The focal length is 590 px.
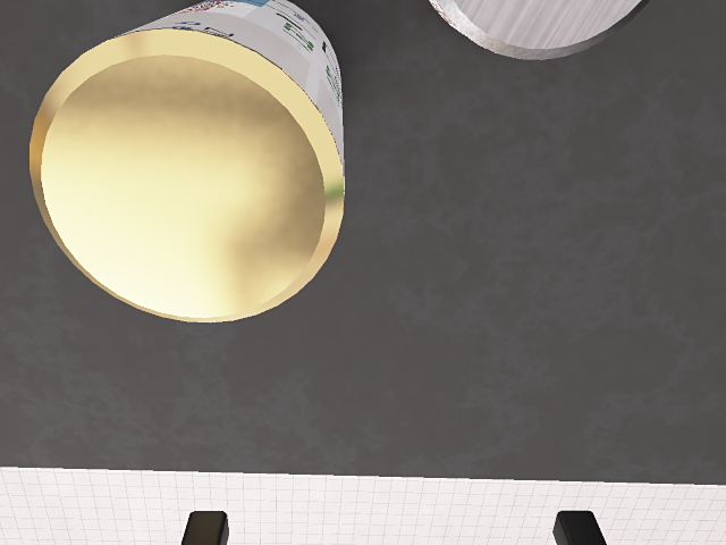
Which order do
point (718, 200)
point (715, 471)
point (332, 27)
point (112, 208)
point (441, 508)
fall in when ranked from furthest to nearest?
point (441, 508) > point (715, 471) > point (718, 200) > point (332, 27) > point (112, 208)

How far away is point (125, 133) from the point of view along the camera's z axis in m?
0.117

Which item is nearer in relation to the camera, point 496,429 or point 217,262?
point 217,262

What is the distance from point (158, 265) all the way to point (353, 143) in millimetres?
131

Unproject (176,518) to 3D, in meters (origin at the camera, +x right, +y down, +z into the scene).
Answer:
(-0.384, 0.505, 1.222)

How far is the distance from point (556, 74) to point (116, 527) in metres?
1.302

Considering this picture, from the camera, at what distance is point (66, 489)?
1171 millimetres

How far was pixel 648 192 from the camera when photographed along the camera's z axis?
0.260 m

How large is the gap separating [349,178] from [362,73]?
0.043m

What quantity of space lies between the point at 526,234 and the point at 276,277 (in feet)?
0.537

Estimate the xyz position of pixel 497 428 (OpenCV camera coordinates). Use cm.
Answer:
(7.3, 8.5, 32.2)

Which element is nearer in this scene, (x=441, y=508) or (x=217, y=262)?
(x=217, y=262)

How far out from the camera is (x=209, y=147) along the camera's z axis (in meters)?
0.119

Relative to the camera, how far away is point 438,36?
0.226 meters

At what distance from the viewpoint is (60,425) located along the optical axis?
0.309 metres

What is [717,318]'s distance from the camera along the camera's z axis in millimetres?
293

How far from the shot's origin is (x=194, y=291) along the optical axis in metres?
0.135
